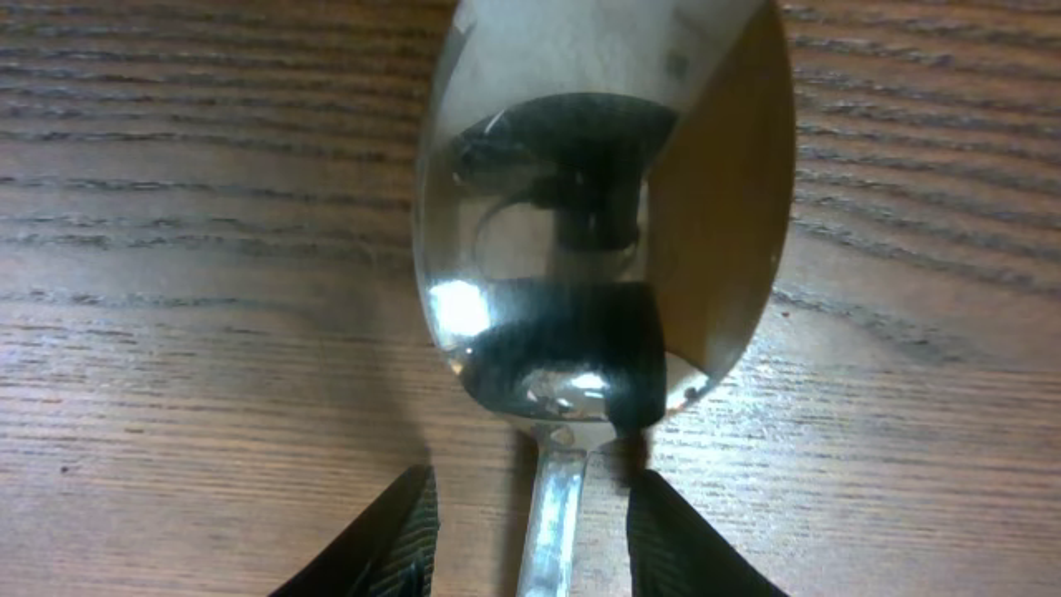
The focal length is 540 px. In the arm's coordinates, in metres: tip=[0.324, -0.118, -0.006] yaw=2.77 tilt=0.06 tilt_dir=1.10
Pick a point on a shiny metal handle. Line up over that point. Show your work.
Shiny metal handle: at (561, 463)
Where the gripper would land: (524, 480)
Error right in the picture ≈ 0.006 m
Error up in the picture ≈ 0.007 m
Picture right, in the arm's axes = (cos(yaw), sin(yaw)) = (cos(2.77), sin(2.77)) = (-0.932, 0.363)
Picture up, in the arm's axes = (-sin(yaw), cos(yaw)) = (-0.363, -0.932)
Move = error right × picture right + error up × picture up = 0.006 × (-0.932, 0.363) + 0.007 × (-0.363, -0.932) = (-0.008, -0.004) m
Goal = tip + move = (0.324, -0.118) + (-0.008, -0.004) = (0.316, -0.122) m
Length of the move = √((-0.008)² + (-0.004)²) = 0.009 m
Lined up before the move (within 0.02 m)? 0.009 < 0.02, so yes
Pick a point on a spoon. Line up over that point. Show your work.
Spoon: at (609, 141)
Where the gripper would land: (524, 480)
Error right in the picture ≈ 0.009 m
Error up in the picture ≈ 0.062 m
Picture right, in the arm's axes = (cos(yaw), sin(yaw)) = (cos(2.77), sin(2.77)) = (-0.932, 0.363)
Picture up, in the arm's axes = (-sin(yaw), cos(yaw)) = (-0.363, -0.932)
Move = error right × picture right + error up × picture up = 0.009 × (-0.932, 0.363) + 0.062 × (-0.363, -0.932) = (-0.031, -0.055) m
Goal = tip + move = (0.324, -0.118) + (-0.031, -0.055) = (0.293, -0.173) m
Length of the move = √((-0.031)² + (-0.055)²) = 0.063 m
Lined up before the move (within 0.02 m)? 0.063 ≥ 0.02, so no
